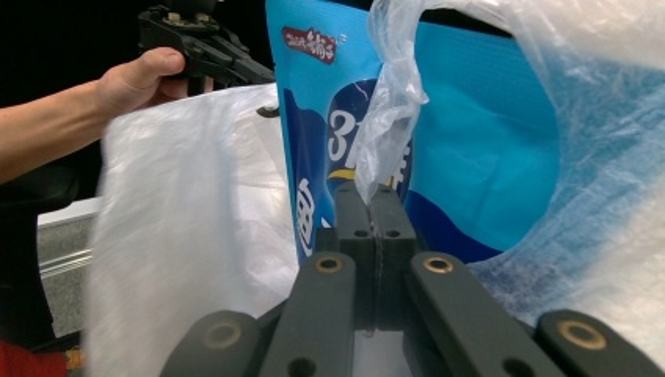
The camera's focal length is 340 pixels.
Input: In this image, which is closer: the blue pouch @ x=472, y=150 or the point at x=356, y=104? Reply in plain English.
Output: Of the blue pouch @ x=472, y=150 and the point at x=356, y=104, the lower depth value goes to the blue pouch @ x=472, y=150.
Input: In this image, which is closer: the point at x=174, y=87 or the point at x=33, y=344? Reply in plain English.
Output: Of the point at x=174, y=87 and the point at x=33, y=344, the lower depth value goes to the point at x=174, y=87.
Input: In this image, which is closer: the point at x=49, y=142 or the point at x=538, y=69? Reply in plain English.
Output: Of the point at x=49, y=142 and the point at x=538, y=69, the lower depth value goes to the point at x=538, y=69.
Input: Checking: how far is the point at x=486, y=200 from my camera right now? Reply in plain English.
Output: The camera's distance to the point at x=486, y=200 comes out to 10.6 centimetres.
Input: Tell me the distance from the viewpoint to the point at x=413, y=135. Reply in plain English.
Output: In this image, the depth of the point at x=413, y=135 is roughly 9.7 centimetres.
